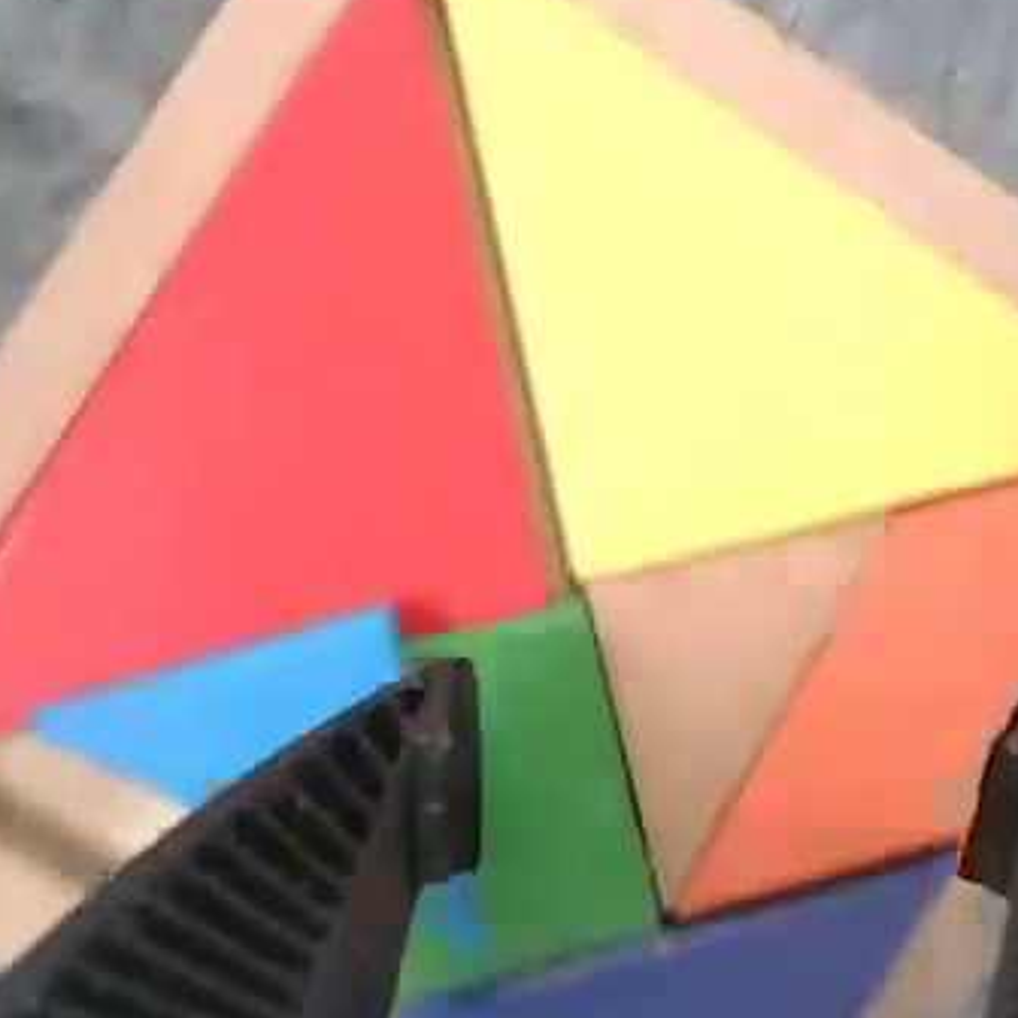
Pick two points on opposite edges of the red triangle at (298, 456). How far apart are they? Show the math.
True size ≈ 4.9 cm
Edges: (125, 343), (531, 608)
Size in pixels = √((531 − 125)² + (608 − 343)²) = 485 px
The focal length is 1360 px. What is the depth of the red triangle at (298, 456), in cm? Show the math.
Distance from the camera = focal length × true size / size in pixels = 1360 × 4.9 / 485 = 13.7 cm
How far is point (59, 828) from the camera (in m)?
0.141
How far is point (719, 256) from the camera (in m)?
0.143
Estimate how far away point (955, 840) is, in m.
0.147
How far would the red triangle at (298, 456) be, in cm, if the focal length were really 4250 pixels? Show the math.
Distance from the camera = focal length × true size / size in pixels = 4250 × 4.9 / 485 = 42.9 cm
